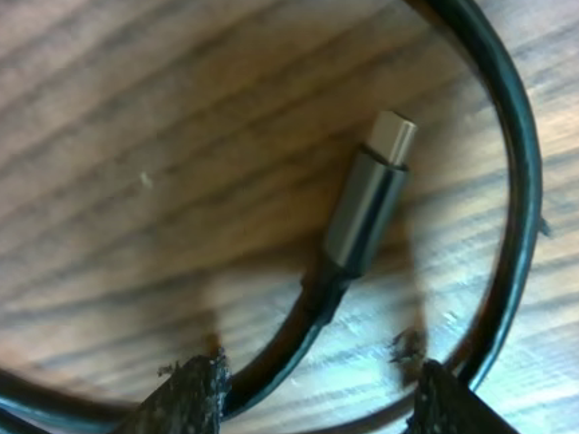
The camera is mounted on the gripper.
**what's the real distance pixel 408,174 to pixel 146,182
Options: 100 mm | 205 mm | 49 mm**
49 mm

**In this photo, does pixel 26,279 lie less than 220 mm from the point the shot was taken from?
Options: No | Yes**
Yes

**is pixel 410,386 nearer to camera compared to pixel 333,77
Options: Yes | No**
No

**How far away does pixel 442,18 sit from the point where this was shot?
Options: 12 mm | 21 mm | 70 mm | 39 mm**
70 mm

